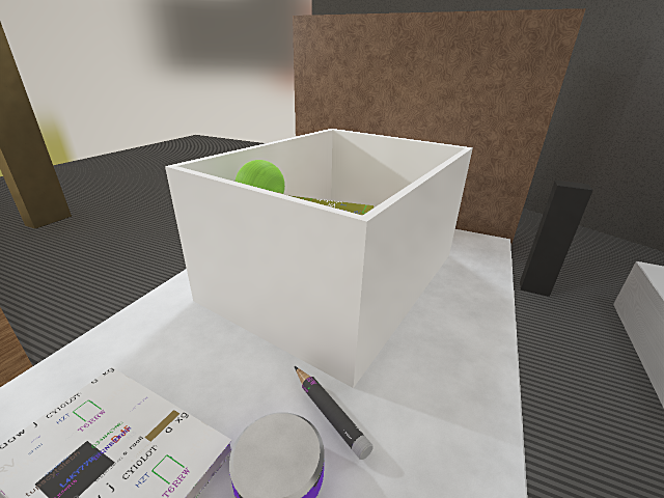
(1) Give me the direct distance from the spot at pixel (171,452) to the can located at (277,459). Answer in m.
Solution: About 0.105 m.
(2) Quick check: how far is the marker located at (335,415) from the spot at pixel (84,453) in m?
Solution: About 0.240 m.
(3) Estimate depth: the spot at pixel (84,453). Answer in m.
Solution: About 0.319 m.
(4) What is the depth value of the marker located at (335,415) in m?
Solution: About 0.360 m.
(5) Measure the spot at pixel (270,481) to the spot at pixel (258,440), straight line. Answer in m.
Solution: About 0.039 m.
